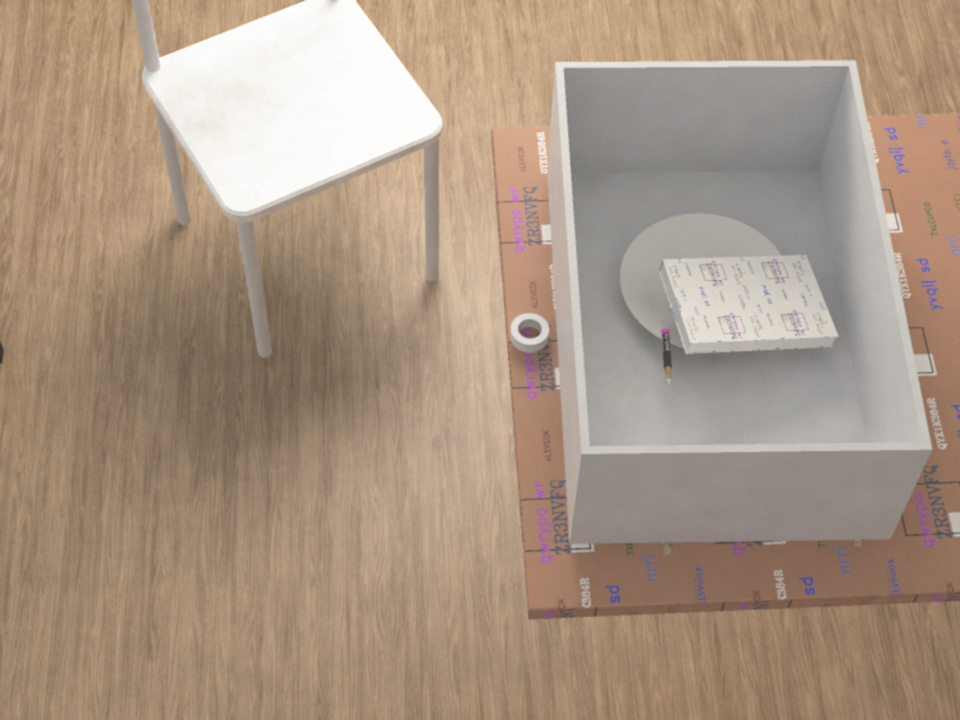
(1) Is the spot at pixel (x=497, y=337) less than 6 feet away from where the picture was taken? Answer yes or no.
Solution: no
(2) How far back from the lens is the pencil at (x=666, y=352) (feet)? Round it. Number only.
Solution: 7
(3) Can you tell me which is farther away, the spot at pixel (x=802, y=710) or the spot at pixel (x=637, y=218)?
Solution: spot at pixel (x=802, y=710)
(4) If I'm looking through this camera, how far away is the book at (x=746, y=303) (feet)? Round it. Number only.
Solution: 7
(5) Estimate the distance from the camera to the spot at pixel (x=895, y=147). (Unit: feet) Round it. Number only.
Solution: 8
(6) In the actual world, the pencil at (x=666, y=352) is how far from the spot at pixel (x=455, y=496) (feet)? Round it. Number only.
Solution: 4
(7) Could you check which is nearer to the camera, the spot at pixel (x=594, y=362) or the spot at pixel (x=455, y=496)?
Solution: spot at pixel (x=594, y=362)
